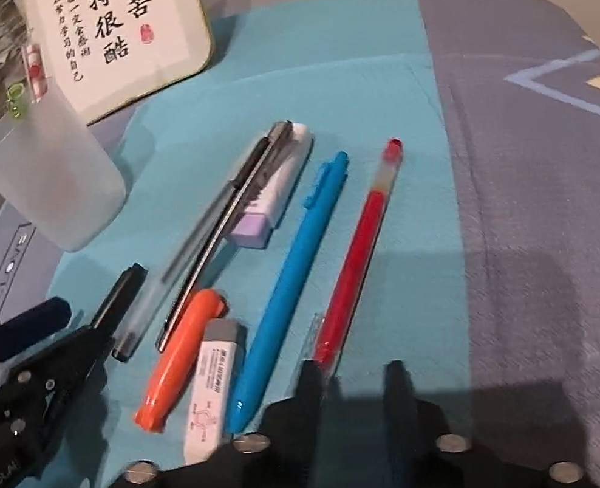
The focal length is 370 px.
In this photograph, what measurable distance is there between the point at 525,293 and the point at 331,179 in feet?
0.335

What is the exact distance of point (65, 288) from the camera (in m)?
0.204

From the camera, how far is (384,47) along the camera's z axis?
0.838 ft

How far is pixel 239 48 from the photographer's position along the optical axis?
12.52 inches

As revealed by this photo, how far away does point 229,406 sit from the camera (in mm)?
128

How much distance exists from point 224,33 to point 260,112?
0.196 m

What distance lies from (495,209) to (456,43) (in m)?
0.168

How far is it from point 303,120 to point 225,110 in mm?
69

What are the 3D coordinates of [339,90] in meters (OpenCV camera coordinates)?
(0.024, -0.102, 0.233)

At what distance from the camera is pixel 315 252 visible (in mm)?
165

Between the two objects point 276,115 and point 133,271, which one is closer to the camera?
point 133,271

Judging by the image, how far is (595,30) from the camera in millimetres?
387

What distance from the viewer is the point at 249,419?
127mm

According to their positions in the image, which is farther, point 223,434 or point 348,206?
point 348,206

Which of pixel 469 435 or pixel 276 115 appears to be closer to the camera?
pixel 469 435

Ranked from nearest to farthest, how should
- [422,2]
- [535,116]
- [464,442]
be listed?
[464,442] → [535,116] → [422,2]

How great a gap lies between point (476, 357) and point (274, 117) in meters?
0.186

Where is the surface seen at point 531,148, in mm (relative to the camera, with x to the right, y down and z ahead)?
(120, -54, 167)

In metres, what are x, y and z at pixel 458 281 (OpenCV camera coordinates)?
(0.063, 0.014, 0.139)

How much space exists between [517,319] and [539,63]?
0.203 meters

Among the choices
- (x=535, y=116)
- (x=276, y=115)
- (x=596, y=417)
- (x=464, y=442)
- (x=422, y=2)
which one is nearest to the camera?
(x=464, y=442)

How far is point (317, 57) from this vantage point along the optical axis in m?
0.268

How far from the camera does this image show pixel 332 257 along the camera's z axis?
6.34 inches
